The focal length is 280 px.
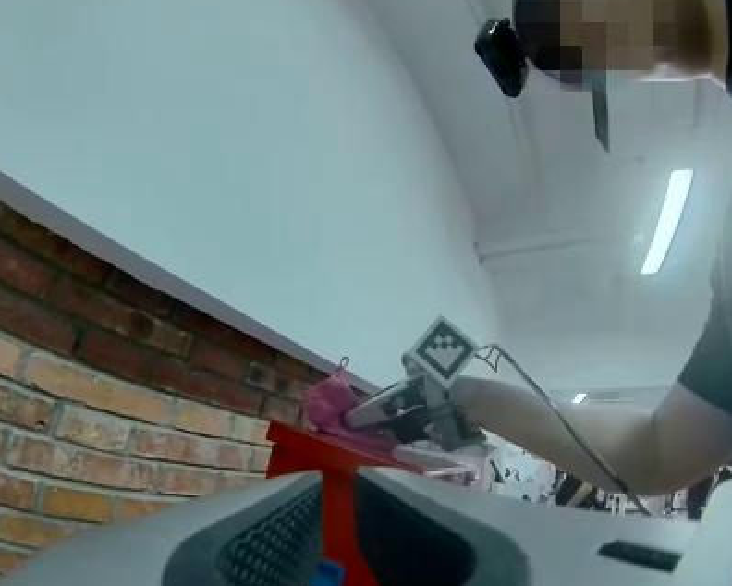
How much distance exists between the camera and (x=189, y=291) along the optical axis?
0.340 meters

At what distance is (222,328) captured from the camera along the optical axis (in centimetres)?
48.3

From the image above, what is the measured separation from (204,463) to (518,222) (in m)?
2.691

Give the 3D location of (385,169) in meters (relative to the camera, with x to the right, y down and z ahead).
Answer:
(0.067, -0.409, 0.899)

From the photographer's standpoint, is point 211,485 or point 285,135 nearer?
point 211,485

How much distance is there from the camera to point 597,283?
2330mm

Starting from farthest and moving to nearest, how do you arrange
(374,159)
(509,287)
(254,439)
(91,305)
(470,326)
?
1. (509,287)
2. (470,326)
3. (374,159)
4. (254,439)
5. (91,305)

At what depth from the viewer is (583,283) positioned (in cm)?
239.2

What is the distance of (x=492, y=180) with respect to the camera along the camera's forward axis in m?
2.054

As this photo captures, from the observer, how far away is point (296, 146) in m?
0.527

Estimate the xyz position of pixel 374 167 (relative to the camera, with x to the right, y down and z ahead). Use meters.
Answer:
(0.029, -0.381, 0.822)

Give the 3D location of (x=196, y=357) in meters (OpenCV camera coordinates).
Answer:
(-0.297, 0.109, 0.429)

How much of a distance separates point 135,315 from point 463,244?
181.3cm

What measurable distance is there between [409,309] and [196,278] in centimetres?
70.2

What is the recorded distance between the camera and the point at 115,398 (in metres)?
0.299

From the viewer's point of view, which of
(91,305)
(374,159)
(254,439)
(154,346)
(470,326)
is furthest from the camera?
(470,326)

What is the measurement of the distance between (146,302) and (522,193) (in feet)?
8.107

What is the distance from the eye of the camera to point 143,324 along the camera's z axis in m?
0.357

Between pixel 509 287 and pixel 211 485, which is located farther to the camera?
pixel 509 287

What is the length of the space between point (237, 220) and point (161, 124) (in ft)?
0.564

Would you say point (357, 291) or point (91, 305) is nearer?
point (91, 305)

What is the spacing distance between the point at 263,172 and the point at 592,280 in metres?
2.993

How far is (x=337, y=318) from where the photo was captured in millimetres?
583
